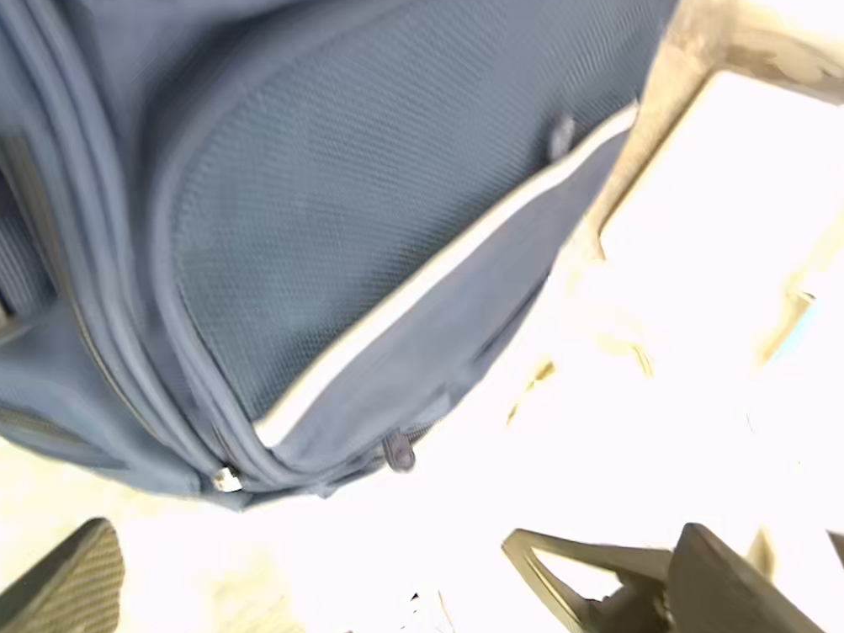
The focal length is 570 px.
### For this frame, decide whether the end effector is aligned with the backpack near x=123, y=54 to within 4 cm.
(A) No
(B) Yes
A

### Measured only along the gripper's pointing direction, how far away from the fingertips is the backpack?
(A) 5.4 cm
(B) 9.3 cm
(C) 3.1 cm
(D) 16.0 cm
C

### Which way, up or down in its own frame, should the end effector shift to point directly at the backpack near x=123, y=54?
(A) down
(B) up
B

